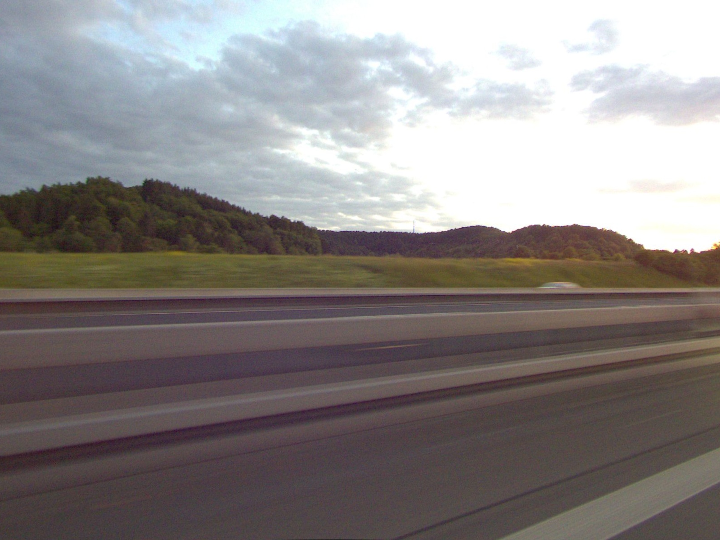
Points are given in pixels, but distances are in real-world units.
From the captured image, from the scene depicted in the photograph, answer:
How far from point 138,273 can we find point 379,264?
85.0ft

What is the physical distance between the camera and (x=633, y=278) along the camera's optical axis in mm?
76699

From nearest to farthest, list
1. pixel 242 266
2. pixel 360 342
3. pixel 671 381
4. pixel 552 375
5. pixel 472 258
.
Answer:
pixel 360 342 → pixel 552 375 → pixel 671 381 → pixel 242 266 → pixel 472 258

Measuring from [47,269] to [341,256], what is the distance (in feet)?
107

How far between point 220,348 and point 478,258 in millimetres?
69495

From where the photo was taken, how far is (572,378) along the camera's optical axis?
14.0 feet

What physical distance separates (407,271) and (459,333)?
4730cm

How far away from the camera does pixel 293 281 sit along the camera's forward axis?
4156 centimetres

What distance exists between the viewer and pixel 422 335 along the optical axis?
11.7 ft

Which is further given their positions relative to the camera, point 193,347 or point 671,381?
point 671,381

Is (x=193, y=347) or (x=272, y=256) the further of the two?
(x=272, y=256)

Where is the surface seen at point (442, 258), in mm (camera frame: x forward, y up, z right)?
(70564, 1787, 12934)

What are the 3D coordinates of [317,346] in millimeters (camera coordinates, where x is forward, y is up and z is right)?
(3051, -509, -294)

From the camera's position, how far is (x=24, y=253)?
35503mm

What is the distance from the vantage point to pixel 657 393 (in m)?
6.06

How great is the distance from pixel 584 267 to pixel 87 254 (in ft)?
230

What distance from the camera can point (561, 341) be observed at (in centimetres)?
1054

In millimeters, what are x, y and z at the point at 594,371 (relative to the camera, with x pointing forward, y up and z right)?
(4628, -991, 2374)

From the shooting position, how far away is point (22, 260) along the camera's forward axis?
34004 mm

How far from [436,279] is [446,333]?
48530 mm

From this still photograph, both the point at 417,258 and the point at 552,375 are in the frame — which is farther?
the point at 417,258

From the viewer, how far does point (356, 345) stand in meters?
3.27

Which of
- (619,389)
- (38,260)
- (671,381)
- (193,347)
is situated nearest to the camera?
(193,347)
